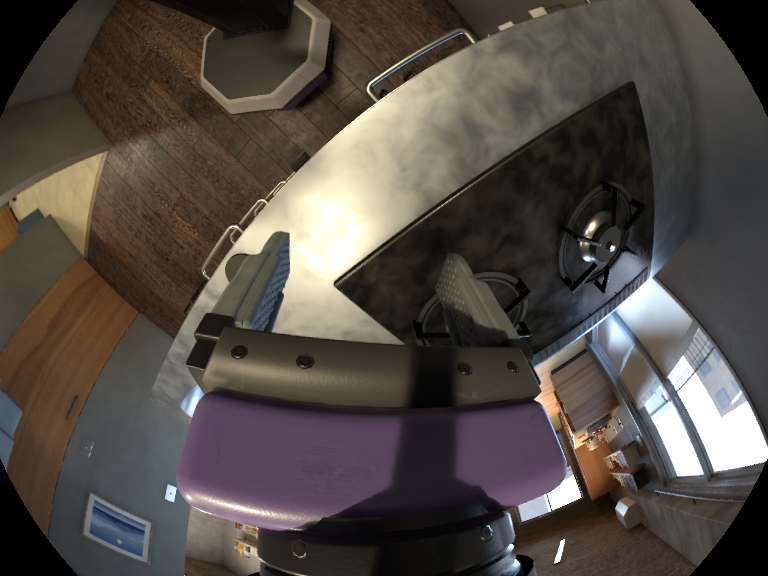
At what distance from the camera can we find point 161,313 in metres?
1.411

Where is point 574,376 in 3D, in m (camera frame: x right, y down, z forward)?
(2.051, 0.953, 2.070)

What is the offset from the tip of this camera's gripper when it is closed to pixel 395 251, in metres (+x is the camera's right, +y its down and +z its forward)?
(0.024, -0.030, 0.164)

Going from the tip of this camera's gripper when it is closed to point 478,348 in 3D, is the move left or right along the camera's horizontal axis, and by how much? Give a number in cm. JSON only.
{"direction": "right", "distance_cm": 3.9}

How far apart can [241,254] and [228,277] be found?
4.9cm

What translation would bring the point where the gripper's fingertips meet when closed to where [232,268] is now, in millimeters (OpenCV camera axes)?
(-206, -12, 164)

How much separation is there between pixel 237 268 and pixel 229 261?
16mm

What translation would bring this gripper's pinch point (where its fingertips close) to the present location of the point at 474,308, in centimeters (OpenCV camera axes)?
(5.1, 2.5, -4.2)

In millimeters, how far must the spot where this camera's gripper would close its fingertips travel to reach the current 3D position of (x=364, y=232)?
167

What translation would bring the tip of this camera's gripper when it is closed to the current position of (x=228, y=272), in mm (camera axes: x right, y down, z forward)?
(-216, -6, 167)

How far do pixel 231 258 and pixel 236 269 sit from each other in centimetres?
1.9

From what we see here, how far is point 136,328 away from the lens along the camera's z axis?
51.00 inches

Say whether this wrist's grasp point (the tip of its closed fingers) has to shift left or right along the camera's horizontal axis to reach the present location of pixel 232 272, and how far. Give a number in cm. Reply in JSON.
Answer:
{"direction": "left", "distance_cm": 20.9}

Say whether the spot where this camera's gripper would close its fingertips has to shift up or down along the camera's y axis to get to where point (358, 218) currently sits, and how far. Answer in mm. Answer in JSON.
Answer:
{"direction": "up", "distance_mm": 68}

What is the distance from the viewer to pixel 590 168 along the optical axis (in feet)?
0.818

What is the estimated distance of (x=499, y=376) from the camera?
0.066 m

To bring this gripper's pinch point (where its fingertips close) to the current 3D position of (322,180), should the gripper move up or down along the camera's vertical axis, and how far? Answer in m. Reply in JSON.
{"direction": "up", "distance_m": 0.107}

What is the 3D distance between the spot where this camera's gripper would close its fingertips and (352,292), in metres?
0.201

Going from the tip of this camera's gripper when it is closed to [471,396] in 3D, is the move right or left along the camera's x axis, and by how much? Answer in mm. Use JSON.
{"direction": "right", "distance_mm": 33}

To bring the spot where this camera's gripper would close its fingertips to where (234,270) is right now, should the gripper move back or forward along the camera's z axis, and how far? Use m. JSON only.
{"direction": "forward", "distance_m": 0.166}
